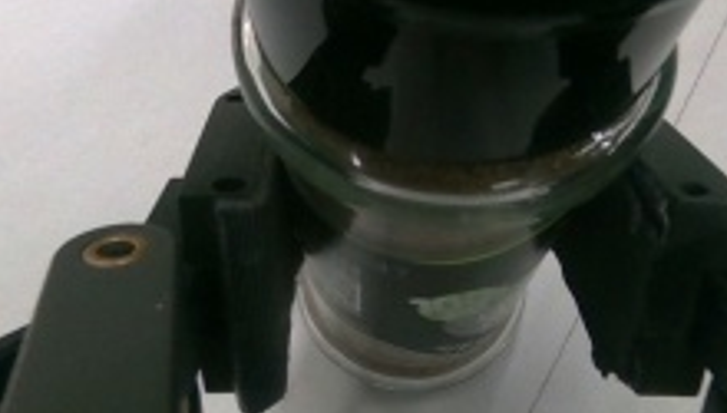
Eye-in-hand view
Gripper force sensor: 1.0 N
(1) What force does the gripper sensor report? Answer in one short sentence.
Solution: The gripper force sensor reports 1.0 N.
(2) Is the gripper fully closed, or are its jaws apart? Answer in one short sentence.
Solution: The gripper's jaws are apart, with one on each side of a glass container.
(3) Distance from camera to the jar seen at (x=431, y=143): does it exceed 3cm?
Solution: Yes
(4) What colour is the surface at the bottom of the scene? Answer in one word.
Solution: White
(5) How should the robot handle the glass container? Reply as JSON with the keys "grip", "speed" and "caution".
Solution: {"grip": "firm but gentle, on both sides", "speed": "slow", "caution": "glass can break if squeezed too hard or dropped"}
